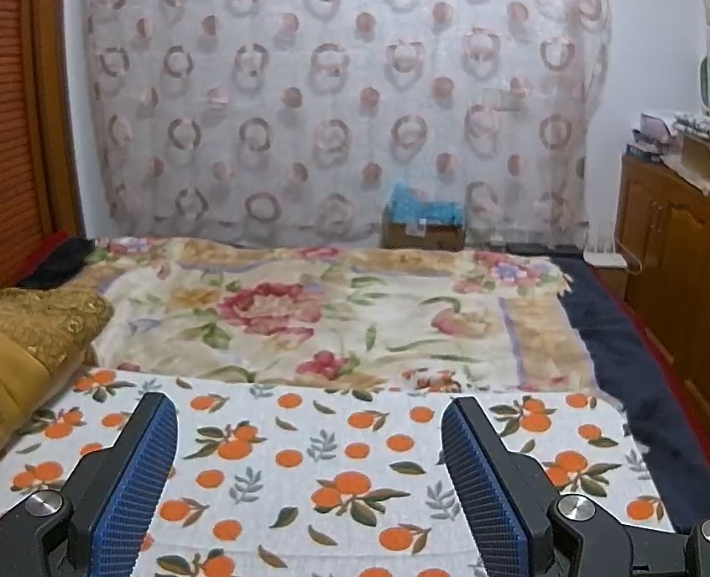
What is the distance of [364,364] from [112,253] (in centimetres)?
87.9

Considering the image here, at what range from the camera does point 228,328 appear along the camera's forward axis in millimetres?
1131

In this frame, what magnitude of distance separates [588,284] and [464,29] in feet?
3.881

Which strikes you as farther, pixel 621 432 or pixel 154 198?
pixel 154 198

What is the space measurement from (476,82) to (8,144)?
1720 millimetres

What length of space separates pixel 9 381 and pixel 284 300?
3.065 ft

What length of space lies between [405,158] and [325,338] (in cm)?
123.6

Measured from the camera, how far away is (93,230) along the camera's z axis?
2.317 m

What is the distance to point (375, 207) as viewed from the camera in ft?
7.230

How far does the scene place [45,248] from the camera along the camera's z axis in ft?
4.123

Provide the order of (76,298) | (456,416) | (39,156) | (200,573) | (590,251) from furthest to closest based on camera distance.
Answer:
(590,251) > (39,156) > (76,298) > (200,573) > (456,416)

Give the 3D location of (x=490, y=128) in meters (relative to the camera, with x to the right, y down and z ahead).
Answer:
(0.571, -0.654, 2.031)

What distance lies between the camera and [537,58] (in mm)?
1883

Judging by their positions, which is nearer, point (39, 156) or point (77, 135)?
point (39, 156)

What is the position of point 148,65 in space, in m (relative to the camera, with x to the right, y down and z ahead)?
(-0.895, -0.981, 1.992)

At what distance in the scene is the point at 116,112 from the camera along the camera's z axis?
2.079 m

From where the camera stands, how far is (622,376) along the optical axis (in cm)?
92.9

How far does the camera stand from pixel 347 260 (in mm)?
1493

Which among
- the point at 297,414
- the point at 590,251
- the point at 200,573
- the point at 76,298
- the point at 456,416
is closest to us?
the point at 456,416

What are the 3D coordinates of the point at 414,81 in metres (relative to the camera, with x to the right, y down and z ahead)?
(0.253, -0.840, 1.996)

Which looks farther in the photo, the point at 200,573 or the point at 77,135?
the point at 77,135

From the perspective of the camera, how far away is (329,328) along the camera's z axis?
1152 mm

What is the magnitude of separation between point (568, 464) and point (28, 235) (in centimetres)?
137.5
